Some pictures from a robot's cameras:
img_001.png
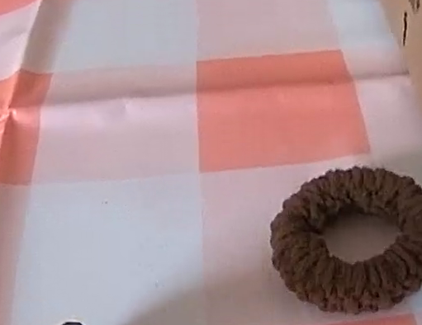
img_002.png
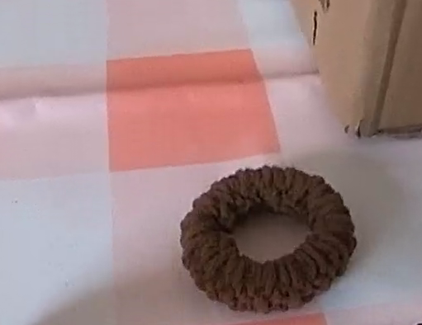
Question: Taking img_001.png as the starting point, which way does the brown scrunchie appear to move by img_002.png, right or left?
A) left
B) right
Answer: A)

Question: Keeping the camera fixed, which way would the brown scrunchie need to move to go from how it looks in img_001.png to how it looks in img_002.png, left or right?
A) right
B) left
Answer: B)

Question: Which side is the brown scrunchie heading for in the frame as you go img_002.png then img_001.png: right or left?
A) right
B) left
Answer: A)

